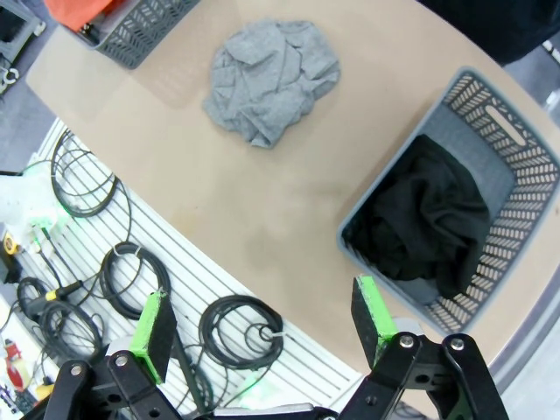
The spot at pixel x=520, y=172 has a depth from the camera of 417 mm.
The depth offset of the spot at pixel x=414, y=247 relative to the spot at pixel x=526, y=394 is -697 mm.
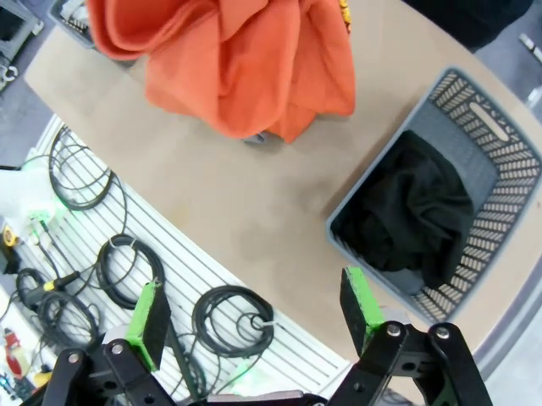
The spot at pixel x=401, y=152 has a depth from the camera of 366 mm.
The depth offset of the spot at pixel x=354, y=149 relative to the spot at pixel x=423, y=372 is 382 mm.
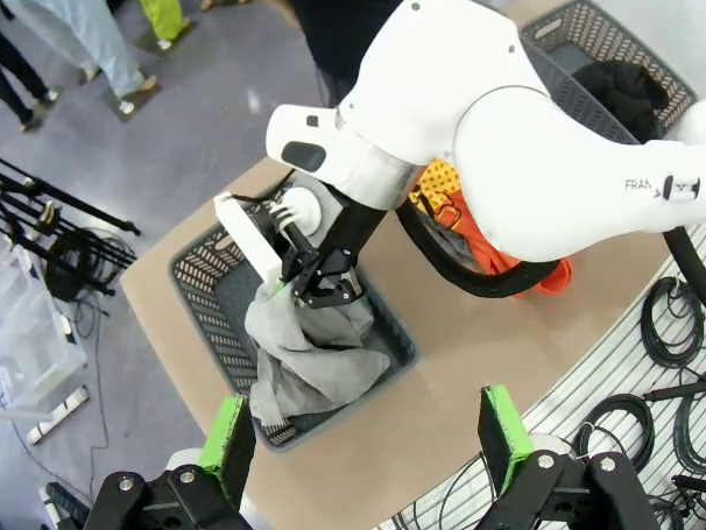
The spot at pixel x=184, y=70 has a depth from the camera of 1996 mm.
